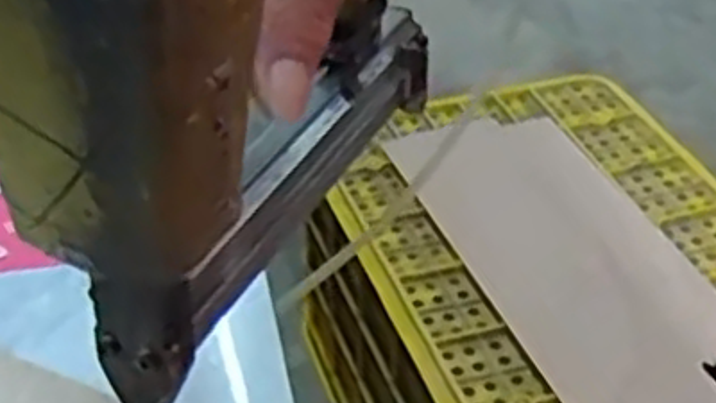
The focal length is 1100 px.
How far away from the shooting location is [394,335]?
1.063 meters

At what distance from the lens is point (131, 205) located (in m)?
0.259

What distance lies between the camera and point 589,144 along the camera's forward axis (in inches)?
51.11

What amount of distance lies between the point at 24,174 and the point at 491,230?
916 mm

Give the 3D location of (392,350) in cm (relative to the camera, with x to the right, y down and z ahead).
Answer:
(3.3, 14.2, 106.9)

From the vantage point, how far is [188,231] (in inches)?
10.67

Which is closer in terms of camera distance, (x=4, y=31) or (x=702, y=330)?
(x=4, y=31)

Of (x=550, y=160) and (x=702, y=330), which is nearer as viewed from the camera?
(x=702, y=330)

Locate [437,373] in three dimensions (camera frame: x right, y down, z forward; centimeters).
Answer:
(7.1, 15.4, 100.5)

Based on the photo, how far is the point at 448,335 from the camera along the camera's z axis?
40.99 inches

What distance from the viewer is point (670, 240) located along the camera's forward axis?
1.161 meters

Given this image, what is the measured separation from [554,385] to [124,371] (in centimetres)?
71.3

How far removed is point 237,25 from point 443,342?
800 mm

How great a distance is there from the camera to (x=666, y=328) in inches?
40.85

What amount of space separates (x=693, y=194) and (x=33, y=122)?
1.045 metres

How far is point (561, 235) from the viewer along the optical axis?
1160mm

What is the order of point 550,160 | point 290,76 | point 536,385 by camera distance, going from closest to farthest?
point 290,76 → point 536,385 → point 550,160

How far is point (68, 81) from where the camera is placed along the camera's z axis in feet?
0.788

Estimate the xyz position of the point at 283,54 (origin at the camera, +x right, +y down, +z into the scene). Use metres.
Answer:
(-0.020, -0.040, 0.301)

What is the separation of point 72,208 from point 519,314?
2.740 ft

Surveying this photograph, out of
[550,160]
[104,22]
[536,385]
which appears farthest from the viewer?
[550,160]

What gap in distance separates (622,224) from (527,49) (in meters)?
1.289
